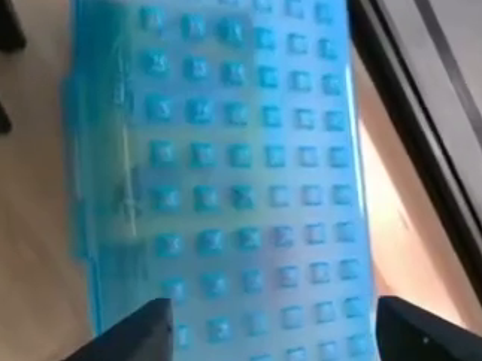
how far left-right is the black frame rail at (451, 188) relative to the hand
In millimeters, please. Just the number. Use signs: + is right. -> 141
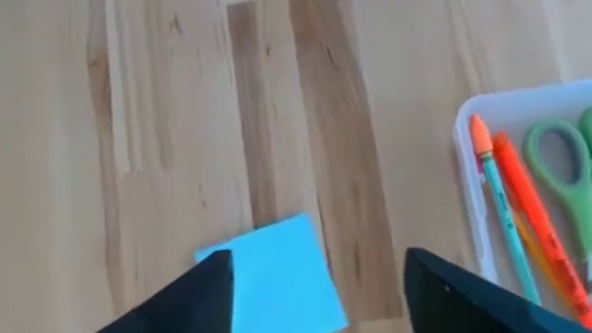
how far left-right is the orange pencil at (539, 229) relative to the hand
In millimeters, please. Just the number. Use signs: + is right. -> 149
